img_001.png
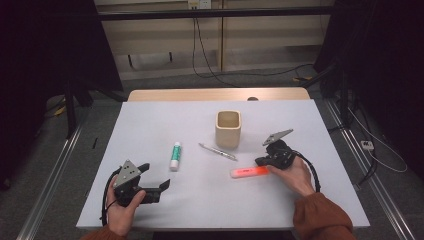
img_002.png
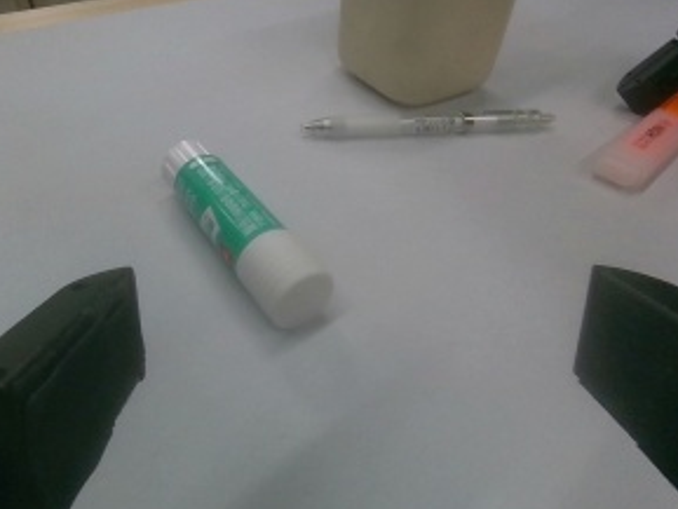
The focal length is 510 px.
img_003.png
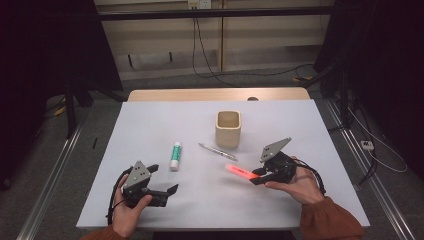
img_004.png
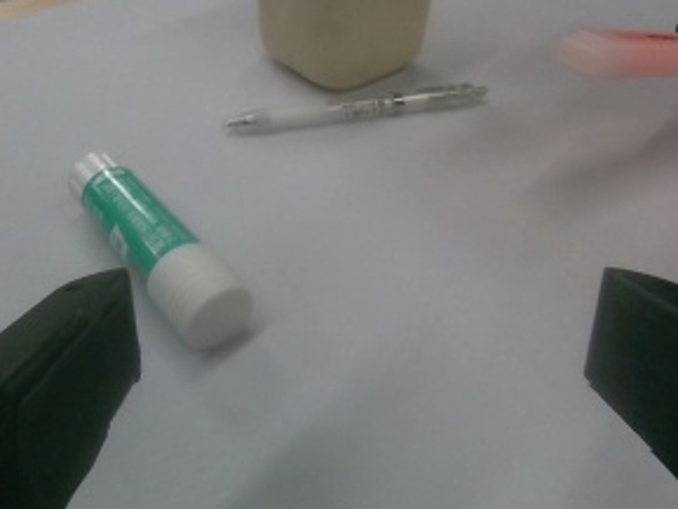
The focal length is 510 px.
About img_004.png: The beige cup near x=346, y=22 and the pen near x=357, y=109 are 1.7 inches apart.
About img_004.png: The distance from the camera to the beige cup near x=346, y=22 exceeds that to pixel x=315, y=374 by 3.6 inches.
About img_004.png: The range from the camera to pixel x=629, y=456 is 6.1 inches.
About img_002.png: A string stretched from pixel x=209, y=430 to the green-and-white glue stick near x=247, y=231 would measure 2.7 inches.
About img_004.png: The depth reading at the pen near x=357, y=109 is 10.7 inches.
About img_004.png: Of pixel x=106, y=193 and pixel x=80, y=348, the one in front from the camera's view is pixel x=80, y=348.
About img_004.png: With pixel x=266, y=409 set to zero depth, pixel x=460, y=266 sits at 1.9 inches.
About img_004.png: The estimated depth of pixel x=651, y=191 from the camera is 9.8 inches.
